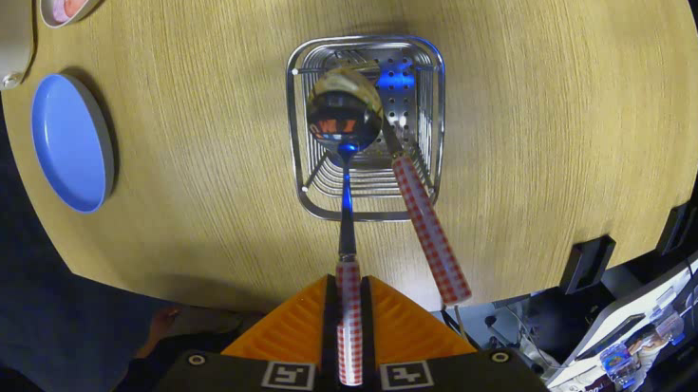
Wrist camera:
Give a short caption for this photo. Gripper with a spoon above a wire basket
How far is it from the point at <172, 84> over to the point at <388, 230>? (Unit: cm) 26.3
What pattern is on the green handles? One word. Checkered, but the handles are red and white, not green.
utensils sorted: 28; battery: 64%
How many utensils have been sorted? 28 utensils
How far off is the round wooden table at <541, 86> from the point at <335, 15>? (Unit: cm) 18.5
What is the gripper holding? It is holding a spoon by its red-and-white checkered handle.
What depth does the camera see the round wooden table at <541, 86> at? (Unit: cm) 21.1
